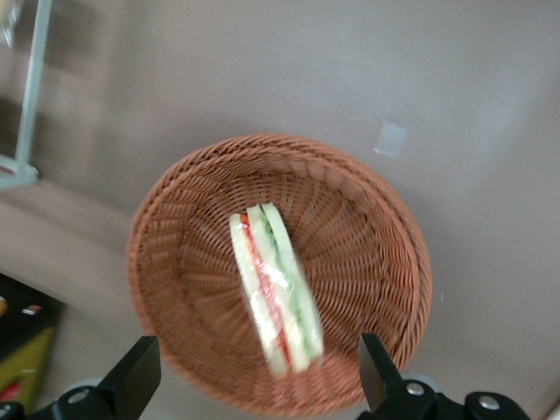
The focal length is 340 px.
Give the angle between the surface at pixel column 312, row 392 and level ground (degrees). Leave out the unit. 61
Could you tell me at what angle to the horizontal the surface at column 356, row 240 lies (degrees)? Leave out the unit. 19
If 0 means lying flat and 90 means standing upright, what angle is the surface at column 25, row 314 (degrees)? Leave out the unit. 83
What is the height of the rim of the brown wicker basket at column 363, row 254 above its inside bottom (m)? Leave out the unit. 0.05
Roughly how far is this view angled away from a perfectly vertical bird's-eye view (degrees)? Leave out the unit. 17
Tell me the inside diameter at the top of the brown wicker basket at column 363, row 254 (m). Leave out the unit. 0.27
